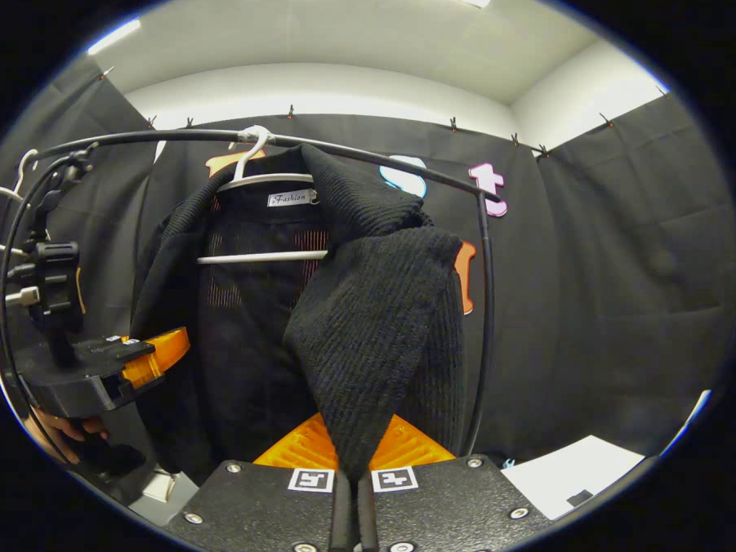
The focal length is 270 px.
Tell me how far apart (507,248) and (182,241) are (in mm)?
1086

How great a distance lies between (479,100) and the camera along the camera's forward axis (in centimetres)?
153.7

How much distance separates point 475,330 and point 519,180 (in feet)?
2.695

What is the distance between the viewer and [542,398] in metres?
0.890

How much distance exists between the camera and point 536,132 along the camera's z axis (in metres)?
1.433

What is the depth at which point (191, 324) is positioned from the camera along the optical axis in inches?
8.91

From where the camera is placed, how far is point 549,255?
98.4 centimetres

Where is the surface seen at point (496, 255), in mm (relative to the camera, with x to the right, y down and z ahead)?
(520, -90, 966)

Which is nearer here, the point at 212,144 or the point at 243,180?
the point at 243,180

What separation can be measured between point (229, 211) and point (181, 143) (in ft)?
3.540

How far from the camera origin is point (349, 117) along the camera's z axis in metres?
1.003

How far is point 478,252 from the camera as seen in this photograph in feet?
3.194

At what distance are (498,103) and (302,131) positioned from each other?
1864 millimetres

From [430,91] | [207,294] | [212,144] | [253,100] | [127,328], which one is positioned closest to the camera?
[207,294]

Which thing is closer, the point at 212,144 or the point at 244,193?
the point at 244,193

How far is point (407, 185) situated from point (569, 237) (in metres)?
0.839

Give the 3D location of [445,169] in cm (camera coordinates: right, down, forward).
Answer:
(33.8, -51.1, 99.6)

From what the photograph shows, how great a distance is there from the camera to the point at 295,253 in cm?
24.8

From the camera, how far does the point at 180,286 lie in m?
0.213

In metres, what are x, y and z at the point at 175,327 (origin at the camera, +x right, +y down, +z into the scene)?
(-0.191, 0.060, 0.204)

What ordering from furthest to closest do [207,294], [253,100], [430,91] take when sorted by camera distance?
[430,91] → [253,100] → [207,294]

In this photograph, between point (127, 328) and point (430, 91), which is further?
point (430, 91)

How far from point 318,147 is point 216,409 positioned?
39.7 cm
